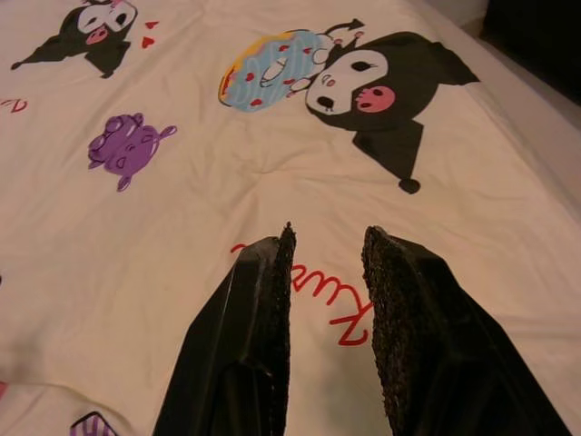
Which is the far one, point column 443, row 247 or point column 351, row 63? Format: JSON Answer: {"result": "point column 351, row 63"}
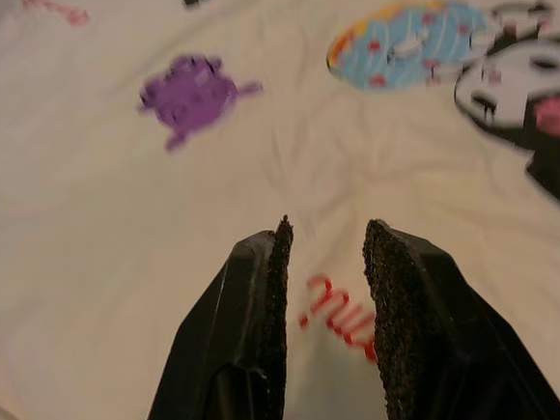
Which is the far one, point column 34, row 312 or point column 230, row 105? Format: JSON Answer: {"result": "point column 230, row 105"}
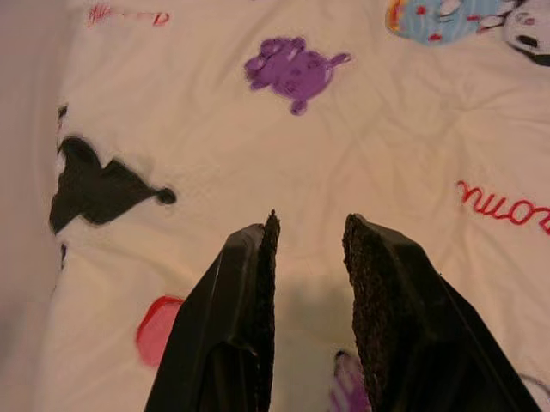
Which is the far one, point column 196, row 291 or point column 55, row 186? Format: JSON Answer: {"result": "point column 55, row 186"}
